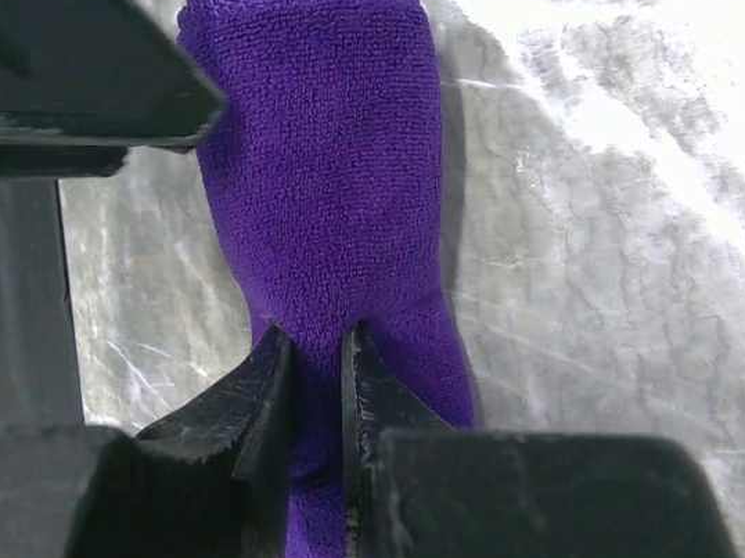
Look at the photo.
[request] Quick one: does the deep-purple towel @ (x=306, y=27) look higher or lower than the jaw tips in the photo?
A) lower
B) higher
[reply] B
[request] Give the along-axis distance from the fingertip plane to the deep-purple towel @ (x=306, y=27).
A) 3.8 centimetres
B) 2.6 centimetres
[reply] B
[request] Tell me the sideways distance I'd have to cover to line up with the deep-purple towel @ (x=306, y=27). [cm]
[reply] 0.2 centimetres to the left
